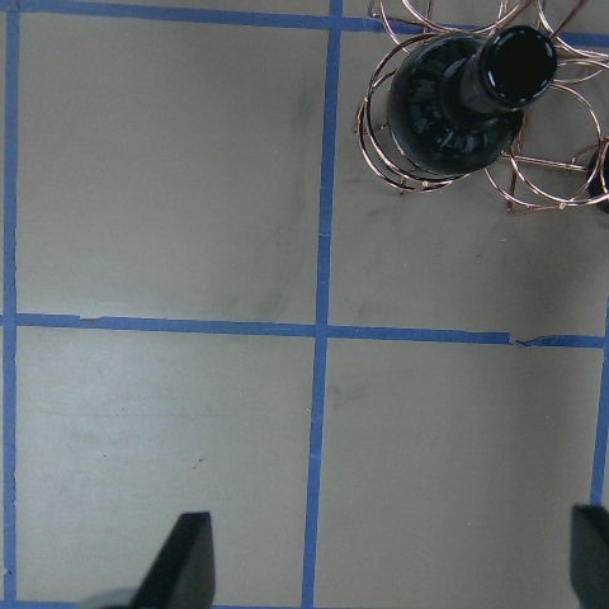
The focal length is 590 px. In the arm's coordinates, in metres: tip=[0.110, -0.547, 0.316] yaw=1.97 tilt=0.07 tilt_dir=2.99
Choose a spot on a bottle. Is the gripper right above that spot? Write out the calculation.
Bottle: pixel (461, 91)
Going straight down, the gripper lands at: (346, 364)
Error right in the picture ~ 0.042 m
Error up in the picture ~ 0.146 m
Picture right, in the arm's axes = (cos(yaw), sin(yaw)) = (cos(1.97), sin(1.97)) = (-0.389, 0.921)
Picture up, in the arm's axes = (-sin(yaw), cos(yaw)) = (-0.921, -0.389)
Move = error right * picture right + error up * picture up = 0.042 * (-0.389, 0.921) + 0.146 * (-0.921, -0.389) = (-0.151, -0.018) m
Target = tip + move = (0.110, -0.547) + (-0.151, -0.018) = (-0.041, -0.565) m
Length of the move = sqrt((-0.151)**2 + (-0.018)**2) = 0.152 m
Lined up (within 0.02 m)? 0.152 >= 0.02, so no
